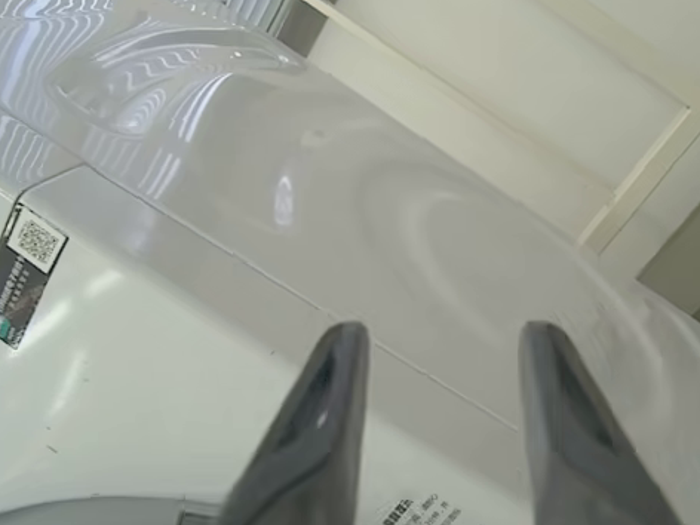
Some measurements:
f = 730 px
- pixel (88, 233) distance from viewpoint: 0.327 m
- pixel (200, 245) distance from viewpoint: 0.368 m
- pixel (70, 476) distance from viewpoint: 0.349 m
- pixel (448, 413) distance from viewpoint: 0.361 m
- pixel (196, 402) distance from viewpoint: 0.325 m
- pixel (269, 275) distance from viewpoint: 0.379 m
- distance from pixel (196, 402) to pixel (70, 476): 0.075 m
